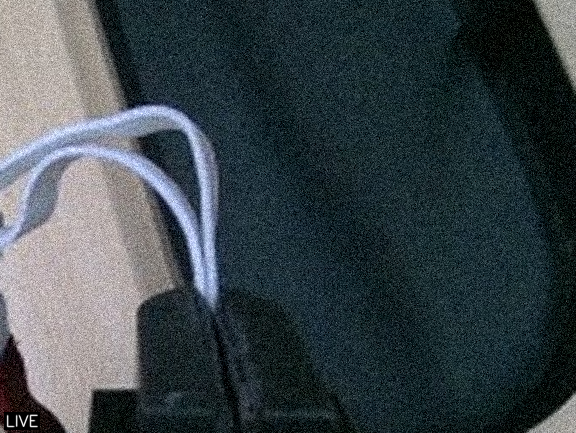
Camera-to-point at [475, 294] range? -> 0.296 m
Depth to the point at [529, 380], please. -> 0.290 m
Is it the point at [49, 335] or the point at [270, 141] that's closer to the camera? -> the point at [49, 335]
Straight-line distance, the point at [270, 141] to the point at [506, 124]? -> 0.094 m
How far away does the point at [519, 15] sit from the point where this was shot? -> 0.304 m
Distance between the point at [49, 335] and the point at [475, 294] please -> 0.159 m
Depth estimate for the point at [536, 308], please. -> 0.299 m
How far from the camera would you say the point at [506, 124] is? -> 0.320 m
